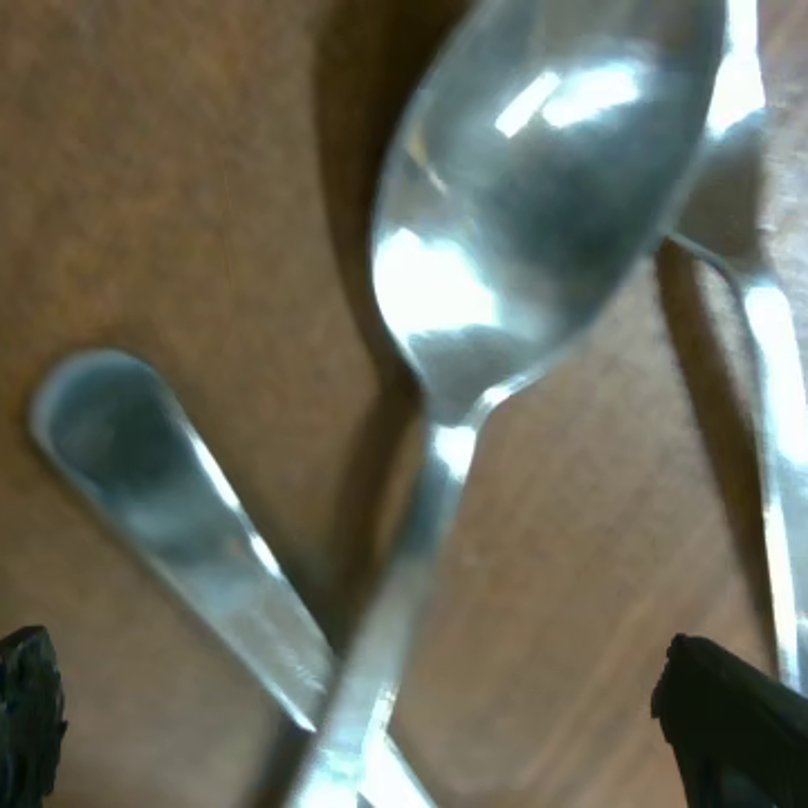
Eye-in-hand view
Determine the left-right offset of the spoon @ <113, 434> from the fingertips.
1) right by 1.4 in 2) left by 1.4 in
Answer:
2
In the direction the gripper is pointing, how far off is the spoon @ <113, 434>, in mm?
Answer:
24 mm
